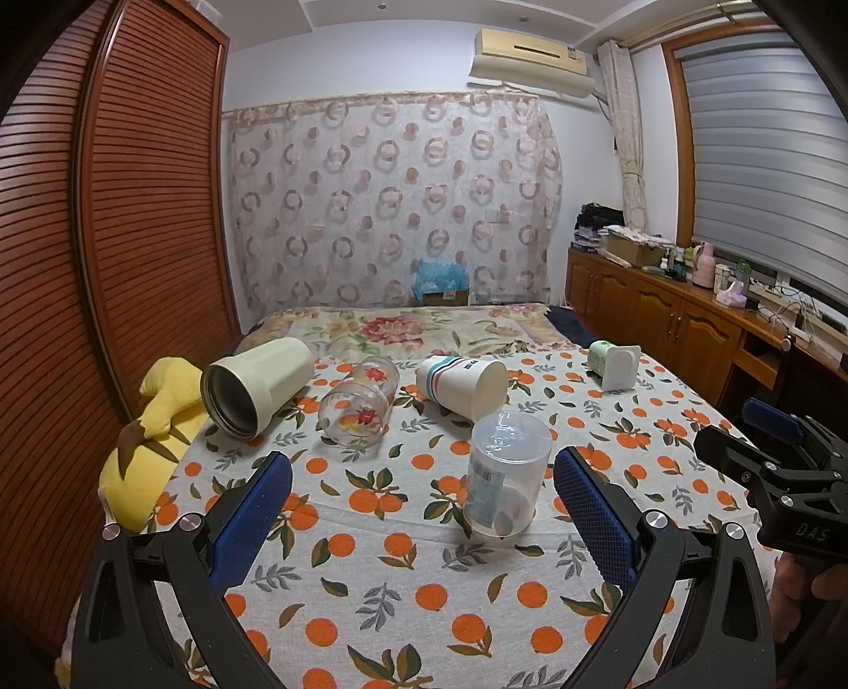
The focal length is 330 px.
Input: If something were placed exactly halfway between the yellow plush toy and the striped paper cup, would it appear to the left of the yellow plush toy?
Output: no
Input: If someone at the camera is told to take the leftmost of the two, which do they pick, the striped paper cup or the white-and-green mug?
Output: the striped paper cup
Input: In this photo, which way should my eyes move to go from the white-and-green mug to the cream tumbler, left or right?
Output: left
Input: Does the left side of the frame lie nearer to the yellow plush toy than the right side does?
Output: yes
